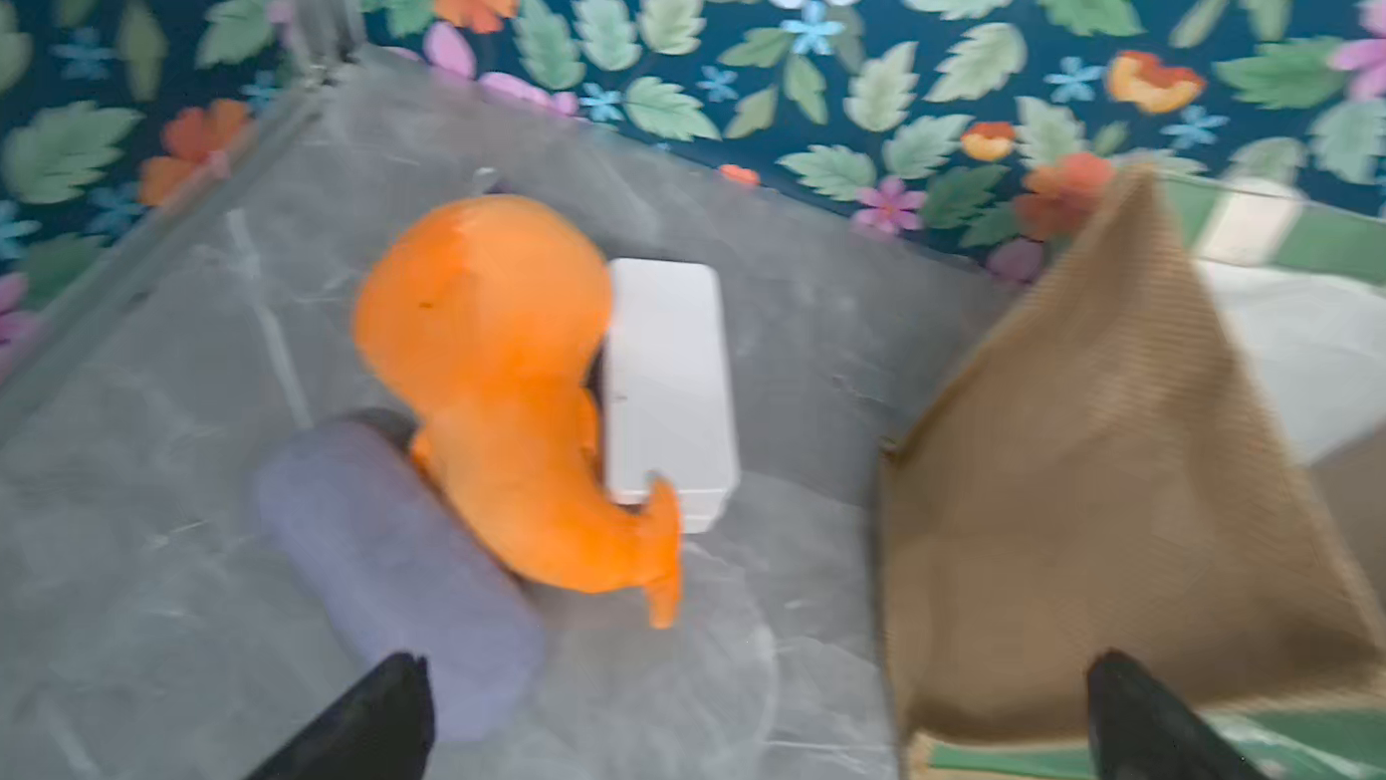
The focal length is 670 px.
Check this for me: is the white box at <673, 378> narrower than 4.7 centimetres? -> no
When the white box at <673, 378> is moved to the lavender roll, does it go right or left in the photo? -> left
Which direction on screen, down or up, brings the lavender roll to the white box at <673, 378>? -> up
relative to the orange plush toy, is the lavender roll down or up in the photo -> down
